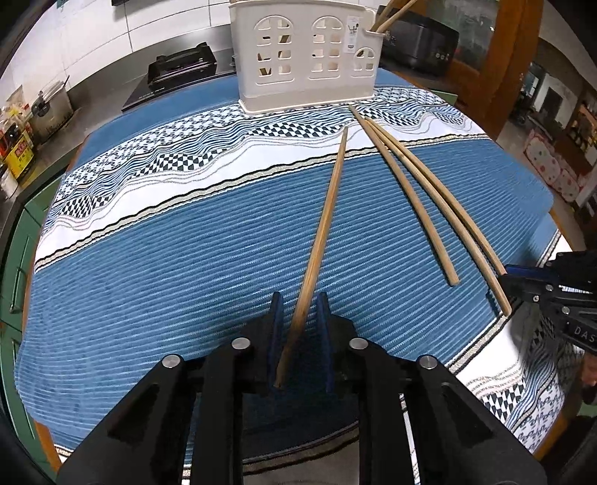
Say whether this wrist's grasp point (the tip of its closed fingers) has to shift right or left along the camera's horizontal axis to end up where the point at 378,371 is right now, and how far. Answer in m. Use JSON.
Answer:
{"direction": "right", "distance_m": 0.025}

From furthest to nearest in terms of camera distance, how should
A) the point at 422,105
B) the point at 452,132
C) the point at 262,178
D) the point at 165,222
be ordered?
the point at 422,105 → the point at 452,132 → the point at 262,178 → the point at 165,222

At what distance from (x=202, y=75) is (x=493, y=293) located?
0.666 meters

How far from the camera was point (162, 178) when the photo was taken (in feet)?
0.587

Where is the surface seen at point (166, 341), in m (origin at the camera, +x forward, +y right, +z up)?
(0.109, -0.079, -0.059)

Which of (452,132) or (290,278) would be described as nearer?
(290,278)

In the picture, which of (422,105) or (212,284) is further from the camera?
(422,105)

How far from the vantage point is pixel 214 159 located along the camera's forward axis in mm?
191

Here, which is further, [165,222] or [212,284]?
[165,222]

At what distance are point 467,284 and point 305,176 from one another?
151mm

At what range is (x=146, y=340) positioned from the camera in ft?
0.353

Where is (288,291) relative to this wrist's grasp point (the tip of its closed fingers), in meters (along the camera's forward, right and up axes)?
(0.000, -0.007, 0.006)

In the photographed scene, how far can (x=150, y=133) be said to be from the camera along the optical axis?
0.758 ft

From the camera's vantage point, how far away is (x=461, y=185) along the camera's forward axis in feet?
0.617

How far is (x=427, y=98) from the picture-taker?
1.048 feet

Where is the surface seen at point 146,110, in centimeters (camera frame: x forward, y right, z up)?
(29.1, -27.5, 23.3)

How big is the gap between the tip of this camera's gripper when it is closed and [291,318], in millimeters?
12

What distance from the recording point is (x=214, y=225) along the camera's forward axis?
6.04 inches

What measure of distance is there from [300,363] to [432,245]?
122 millimetres

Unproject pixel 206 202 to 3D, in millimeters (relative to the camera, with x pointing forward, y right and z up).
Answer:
(164, -72, 29)

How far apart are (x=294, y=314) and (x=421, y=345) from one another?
0.079 metres

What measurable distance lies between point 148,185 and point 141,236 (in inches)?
2.34

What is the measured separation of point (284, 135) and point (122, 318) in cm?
21.2

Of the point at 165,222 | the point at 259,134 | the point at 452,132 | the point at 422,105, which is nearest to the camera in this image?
the point at 165,222

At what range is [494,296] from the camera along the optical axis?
128mm

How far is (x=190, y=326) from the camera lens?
0.380 feet

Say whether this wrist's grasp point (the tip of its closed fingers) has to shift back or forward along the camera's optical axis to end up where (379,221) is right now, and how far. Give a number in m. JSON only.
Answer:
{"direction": "forward", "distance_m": 0.029}
